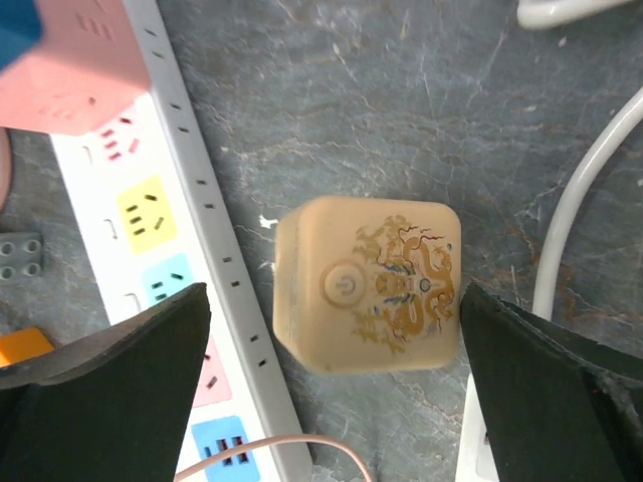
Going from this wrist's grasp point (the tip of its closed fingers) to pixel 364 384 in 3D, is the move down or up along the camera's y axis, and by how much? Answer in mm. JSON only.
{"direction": "down", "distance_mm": 54}

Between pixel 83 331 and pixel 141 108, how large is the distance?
16.4cm

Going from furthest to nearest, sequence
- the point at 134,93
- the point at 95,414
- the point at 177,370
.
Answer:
the point at 134,93 → the point at 177,370 → the point at 95,414

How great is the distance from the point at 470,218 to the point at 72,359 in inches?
6.15

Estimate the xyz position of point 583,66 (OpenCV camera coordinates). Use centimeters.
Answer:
(10.3, -6.8, 16.5)

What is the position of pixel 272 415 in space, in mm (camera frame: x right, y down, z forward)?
(-23, 85, 211)

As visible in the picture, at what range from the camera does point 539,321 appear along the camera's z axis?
0.105m

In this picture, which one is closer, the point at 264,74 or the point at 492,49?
the point at 492,49

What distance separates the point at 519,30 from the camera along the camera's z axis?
0.566 ft

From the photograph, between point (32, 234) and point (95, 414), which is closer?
point (95, 414)

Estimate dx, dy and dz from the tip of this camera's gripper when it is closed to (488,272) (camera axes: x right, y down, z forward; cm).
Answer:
(6.8, -0.3, 3.7)

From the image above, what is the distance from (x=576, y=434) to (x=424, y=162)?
138 mm

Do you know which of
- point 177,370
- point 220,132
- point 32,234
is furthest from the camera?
point 32,234

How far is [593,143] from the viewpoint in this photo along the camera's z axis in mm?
165

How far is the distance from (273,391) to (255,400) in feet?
0.043

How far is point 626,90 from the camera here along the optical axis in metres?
0.160

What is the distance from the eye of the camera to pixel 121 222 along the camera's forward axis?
0.754 feet

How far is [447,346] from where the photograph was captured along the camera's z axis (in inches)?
5.48

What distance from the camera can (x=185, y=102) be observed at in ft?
0.765

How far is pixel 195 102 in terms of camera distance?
0.789 ft

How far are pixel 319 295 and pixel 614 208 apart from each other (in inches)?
4.87

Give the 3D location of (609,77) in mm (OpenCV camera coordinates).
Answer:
(111, -63, 161)

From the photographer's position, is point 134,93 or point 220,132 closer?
point 134,93

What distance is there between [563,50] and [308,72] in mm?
111

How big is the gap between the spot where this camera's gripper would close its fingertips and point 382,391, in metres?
0.088

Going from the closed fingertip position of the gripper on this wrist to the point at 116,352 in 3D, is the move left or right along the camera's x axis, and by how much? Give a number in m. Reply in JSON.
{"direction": "left", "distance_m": 0.046}

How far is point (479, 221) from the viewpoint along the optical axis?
18.6cm
